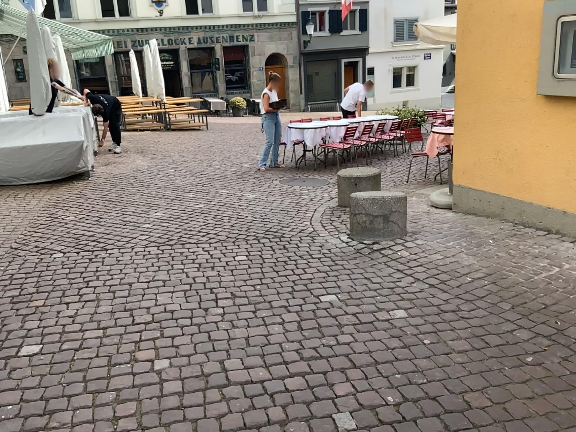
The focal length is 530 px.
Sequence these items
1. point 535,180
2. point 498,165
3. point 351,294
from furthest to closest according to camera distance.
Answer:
point 498,165 > point 535,180 > point 351,294

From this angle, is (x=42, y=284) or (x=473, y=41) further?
(x=473, y=41)

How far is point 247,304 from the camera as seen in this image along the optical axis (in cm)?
333

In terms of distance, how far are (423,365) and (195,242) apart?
8.31 ft

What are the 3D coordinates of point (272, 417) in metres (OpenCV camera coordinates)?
(-0.06, 0.84, 2.20)

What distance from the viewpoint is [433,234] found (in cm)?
458

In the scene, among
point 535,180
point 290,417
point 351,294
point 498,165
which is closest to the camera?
point 290,417

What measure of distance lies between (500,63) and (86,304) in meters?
3.78

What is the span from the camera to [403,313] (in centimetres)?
314

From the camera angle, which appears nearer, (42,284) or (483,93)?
(42,284)

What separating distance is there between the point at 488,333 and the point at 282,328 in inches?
43.6

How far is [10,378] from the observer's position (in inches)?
99.6

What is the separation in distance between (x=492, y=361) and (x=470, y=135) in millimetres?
2886

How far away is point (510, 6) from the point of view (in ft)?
14.2

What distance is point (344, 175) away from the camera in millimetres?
4893

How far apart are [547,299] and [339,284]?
1276 millimetres

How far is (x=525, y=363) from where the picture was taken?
8.52ft

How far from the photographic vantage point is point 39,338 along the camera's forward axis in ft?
9.57

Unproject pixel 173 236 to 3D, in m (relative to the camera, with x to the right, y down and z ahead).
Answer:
(-1.03, 0.19, 4.74)

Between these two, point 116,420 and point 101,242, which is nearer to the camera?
point 116,420

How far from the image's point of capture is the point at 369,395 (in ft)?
7.66

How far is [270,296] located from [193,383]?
1064mm

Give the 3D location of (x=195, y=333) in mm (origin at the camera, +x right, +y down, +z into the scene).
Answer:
(-515, 658, 2950)
